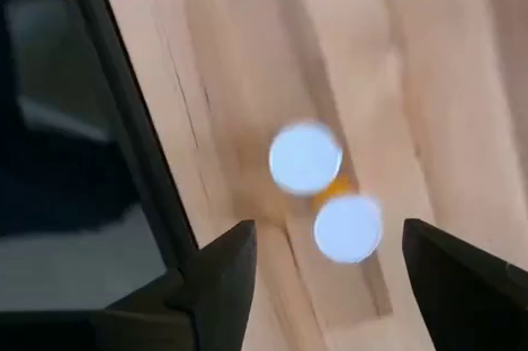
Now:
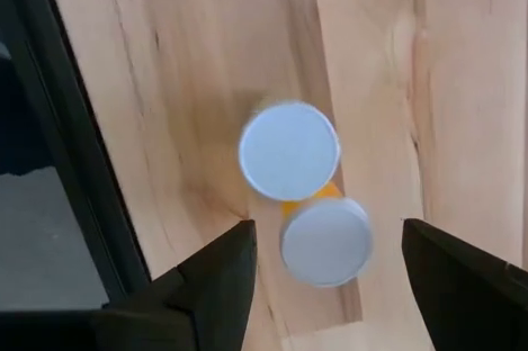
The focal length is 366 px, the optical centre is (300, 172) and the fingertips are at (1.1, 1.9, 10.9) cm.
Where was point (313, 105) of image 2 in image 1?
[323, 123]
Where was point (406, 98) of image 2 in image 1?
[404, 118]
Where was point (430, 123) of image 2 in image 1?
[427, 136]
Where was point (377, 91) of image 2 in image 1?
[378, 114]
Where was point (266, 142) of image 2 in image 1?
[287, 151]
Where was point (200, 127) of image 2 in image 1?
[243, 157]
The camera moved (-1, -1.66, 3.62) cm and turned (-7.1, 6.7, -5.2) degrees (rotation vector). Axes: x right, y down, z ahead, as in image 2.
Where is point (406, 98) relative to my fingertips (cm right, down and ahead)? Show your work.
Match in image 1: (404, 118)
Lens distortion: small
Without the rotation = (404, 118) rotated by (7.1, -6.7, 5.2) degrees = (367, 81)
Disparity in x = 367 − 406 = -39 px
Pixels from centre = 367 − 300 = 67 px
Depth = (focal length × move right − pixels from centre × move ahead) / disparity = (366 × (-1) − 67 × 3.62) / (-39) = (-366 − 242.54) / (-39) = -608.54 / (-39) = 15.6 cm
Right of the camera = (x − centre x) × depth / focal length = (406 − 300) × 15.6 / 366 = 4.5 cm
Down from the camera = (y − centre y) × depth / focal length = (98 − 172) × 15.6 / 366 = -3.2 cm
From the fingertips = (right, down, depth) − fingertips = (4.5, -3.2, 15.6) − (1.1, 1.9, 10.9) = (3.4, -5.1, 4.7) cm
Between the fingers? no
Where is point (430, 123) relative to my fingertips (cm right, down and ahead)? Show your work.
Match in image 1: (427, 136)
Lens distortion: small
Without the rotation = (427, 136) rotated by (7.1, -6.7, 5.2) degrees = (387, 101)
Disparity in x = 387 − 430 = -43 px
Pixels from centre = 387 − 300 = 87 px
Depth = (focal length × move right − pixels from centre × move ahead) / disparity = (366 × (-1) − 87 × 3.62) / (-43) = (-366 − 314.94) / (-43) = -680.94 / (-43) = 15.8 cm
Right of the camera = (x − centre x) × depth / focal length = (430 − 300) × 15.8 / 366 = 5.6 cm
Down from the camera = (y − centre y) × depth / focal length = (123 − 172) × 15.8 / 366 = -2.1 cm
From the fingertips = (right, down, depth) − fingertips = (5.6, -2.1, 15.8) − (1.1, 1.9, 10.9) = (4.5, -4.0, 4.9) cm
Between the fingers? no
